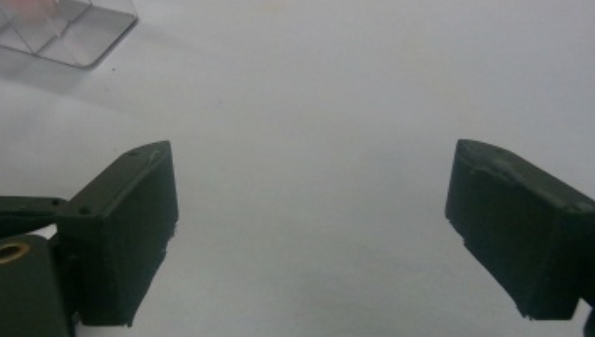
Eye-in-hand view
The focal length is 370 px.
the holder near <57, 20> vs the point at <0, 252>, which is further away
The holder near <57, 20>.
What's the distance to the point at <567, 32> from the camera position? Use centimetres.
23.8 centimetres.
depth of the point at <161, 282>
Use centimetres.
15.2 centimetres.
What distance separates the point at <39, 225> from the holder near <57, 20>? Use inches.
5.3 inches.
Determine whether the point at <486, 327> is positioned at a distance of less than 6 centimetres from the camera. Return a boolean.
False
